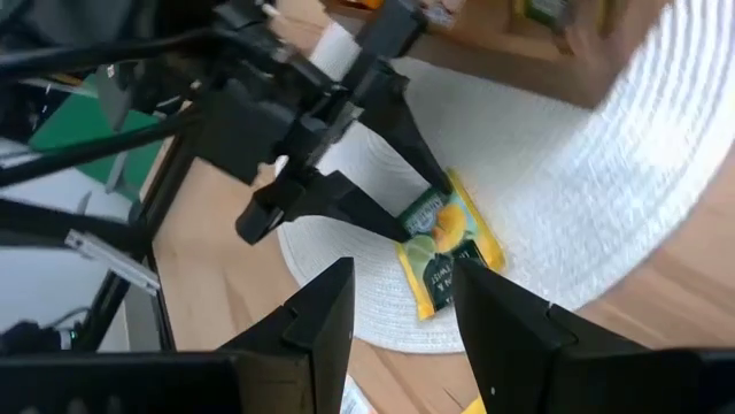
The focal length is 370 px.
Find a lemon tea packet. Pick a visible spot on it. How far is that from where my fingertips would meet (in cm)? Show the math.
Where the fingertips would meet: pixel (411, 271), depth ≈ 10.9 cm
Lemon tea packet: pixel (442, 222), depth ≈ 23.6 cm
Ahead = object depth - fingertip depth = 23.6 - 10.9 = 12.7 cm
Right of the fingertips ≈ 3.2 cm
Down from the fingertips ≈ -0.9 cm
Straight-line distance = √(ahead² + right² + down²) = √(12.7² + 3.2² + (-0.9)²) = 13.1 cm
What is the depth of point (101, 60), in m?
0.16
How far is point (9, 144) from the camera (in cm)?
276.3
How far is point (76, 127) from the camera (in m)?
2.77
